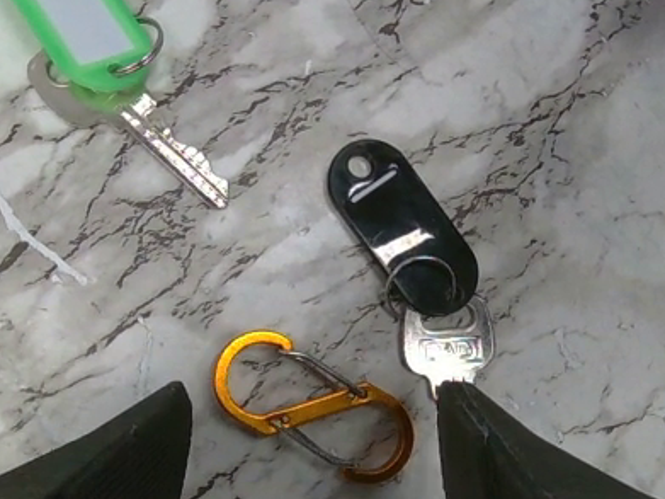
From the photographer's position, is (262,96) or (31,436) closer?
(31,436)

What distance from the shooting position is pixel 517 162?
0.179 m

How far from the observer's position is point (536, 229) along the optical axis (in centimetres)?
17.8

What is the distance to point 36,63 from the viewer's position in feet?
0.506

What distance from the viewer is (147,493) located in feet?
0.358

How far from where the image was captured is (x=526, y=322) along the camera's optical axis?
0.567 ft

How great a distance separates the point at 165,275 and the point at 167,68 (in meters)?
0.049

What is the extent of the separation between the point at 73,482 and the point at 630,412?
0.482 ft

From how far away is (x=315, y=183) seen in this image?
0.166 m

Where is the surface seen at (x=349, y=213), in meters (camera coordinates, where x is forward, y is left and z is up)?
(0.164, -0.004, 0.008)

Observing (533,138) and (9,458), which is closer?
(9,458)

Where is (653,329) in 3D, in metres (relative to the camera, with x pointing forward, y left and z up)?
(0.181, -0.089, -0.022)

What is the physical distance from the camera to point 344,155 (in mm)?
167

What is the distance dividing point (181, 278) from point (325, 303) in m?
0.035

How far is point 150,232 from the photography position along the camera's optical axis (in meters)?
0.156

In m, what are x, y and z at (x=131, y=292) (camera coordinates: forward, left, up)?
(0.153, 0.046, -0.010)

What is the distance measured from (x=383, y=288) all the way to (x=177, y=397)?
5.8 cm

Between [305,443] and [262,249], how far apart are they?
47mm

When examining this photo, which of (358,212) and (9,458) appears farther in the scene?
(358,212)

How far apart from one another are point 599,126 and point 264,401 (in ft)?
0.387

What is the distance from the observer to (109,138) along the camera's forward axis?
157 mm
